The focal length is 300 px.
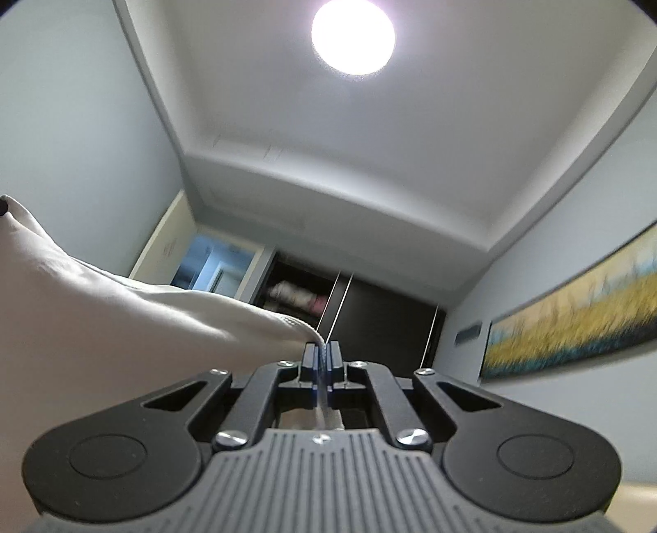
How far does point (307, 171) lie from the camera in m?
2.340

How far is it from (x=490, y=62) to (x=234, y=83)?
1.769m

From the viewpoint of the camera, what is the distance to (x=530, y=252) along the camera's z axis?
5.427ft

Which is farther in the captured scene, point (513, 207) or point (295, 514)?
point (513, 207)

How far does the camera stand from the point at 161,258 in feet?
8.308

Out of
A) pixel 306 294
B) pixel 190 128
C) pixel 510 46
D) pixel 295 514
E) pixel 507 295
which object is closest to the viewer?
pixel 295 514

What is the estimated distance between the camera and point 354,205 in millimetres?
2340

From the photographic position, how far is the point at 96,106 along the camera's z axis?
4.502 feet

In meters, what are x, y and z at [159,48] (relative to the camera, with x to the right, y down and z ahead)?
(-1.177, -1.638, 1.517)

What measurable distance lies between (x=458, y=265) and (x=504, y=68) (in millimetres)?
1723

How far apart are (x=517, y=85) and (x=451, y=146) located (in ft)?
2.181

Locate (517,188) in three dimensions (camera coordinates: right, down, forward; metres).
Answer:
(1.394, -0.632, 1.832)

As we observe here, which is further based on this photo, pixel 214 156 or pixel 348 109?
pixel 214 156

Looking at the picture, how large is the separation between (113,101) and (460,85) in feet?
7.336

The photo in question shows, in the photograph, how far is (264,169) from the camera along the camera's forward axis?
92.17 inches

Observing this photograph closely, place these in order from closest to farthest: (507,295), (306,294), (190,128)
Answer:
1. (507,295)
2. (190,128)
3. (306,294)

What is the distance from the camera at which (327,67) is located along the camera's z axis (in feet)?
5.320

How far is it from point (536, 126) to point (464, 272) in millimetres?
1502

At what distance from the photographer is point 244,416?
0.064 m

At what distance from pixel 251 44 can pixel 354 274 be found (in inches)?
89.26

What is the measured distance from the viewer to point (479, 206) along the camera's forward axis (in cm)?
215.9

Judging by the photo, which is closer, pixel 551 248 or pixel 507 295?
pixel 551 248

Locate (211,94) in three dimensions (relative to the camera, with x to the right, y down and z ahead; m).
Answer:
(-0.917, -1.485, 2.085)
